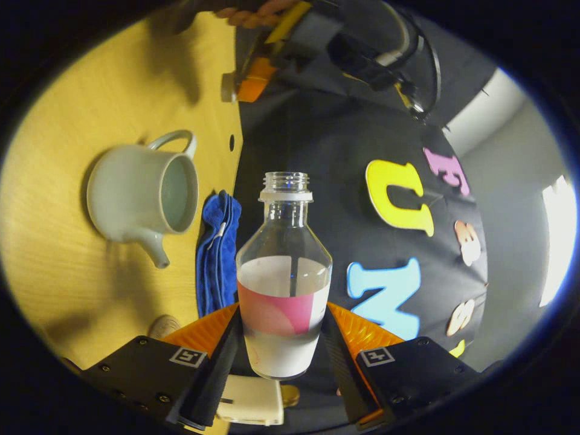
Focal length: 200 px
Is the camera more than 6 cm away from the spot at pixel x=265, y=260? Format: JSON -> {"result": true}
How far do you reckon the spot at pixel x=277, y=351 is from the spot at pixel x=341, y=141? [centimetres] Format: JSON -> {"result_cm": 82.2}
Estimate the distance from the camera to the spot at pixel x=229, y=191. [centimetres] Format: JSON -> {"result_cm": 55.1}
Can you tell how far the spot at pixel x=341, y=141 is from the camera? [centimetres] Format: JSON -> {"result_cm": 74.3}
